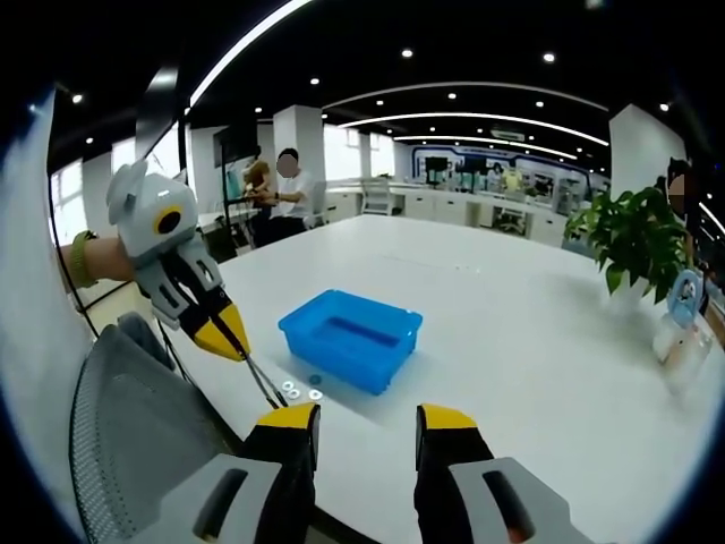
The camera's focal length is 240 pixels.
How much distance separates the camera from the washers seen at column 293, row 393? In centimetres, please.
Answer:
Roughly 26.8 cm.
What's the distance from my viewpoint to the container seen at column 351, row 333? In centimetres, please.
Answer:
I'd say 37.0 cm.
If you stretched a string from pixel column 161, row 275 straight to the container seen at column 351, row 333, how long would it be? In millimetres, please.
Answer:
That's roughly 280 mm.
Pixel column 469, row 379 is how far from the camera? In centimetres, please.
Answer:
It's 28.0 cm away.
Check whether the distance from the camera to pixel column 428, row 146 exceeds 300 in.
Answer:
No
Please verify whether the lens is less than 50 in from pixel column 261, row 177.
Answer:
No
